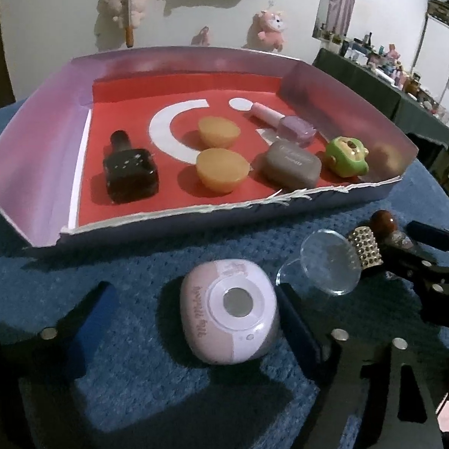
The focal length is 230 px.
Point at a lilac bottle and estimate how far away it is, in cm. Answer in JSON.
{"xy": [294, 127], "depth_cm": 20.2}
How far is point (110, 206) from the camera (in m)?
0.150
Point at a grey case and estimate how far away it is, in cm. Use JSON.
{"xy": [290, 163], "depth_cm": 16.5}
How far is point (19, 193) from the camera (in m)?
0.104
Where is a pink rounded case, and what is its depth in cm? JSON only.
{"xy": [229, 315], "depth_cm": 9.2}
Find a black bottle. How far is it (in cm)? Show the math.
Location: (129, 171)
Opposite edges: (103, 169), (153, 160)
Size in the image = √((153 − 103)² + (169 − 160)²) = 51 px
Actual size ≈ 3.3 cm
Distance from the camera = focal length × actual size / size in the image = 230 × 3.3 / 51 = 14.9 cm
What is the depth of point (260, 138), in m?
0.217
